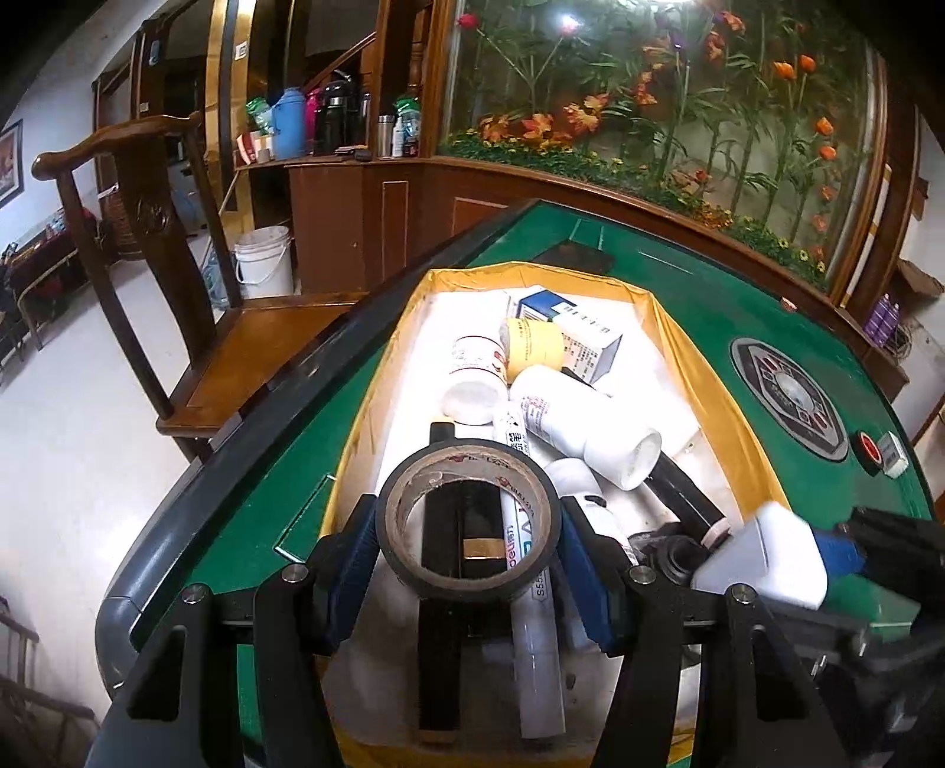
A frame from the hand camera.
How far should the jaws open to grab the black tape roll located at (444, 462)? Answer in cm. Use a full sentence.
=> Width-wise, the black tape roll located at (444, 462) comes in at 5.4 cm.
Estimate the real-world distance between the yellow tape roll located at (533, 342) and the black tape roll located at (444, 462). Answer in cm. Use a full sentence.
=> The Euclidean distance from the yellow tape roll located at (533, 342) to the black tape roll located at (444, 462) measures 10.5 cm.
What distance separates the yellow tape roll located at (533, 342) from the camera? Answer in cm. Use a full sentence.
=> From the viewpoint of this photo, the yellow tape roll located at (533, 342) is 19.5 cm away.
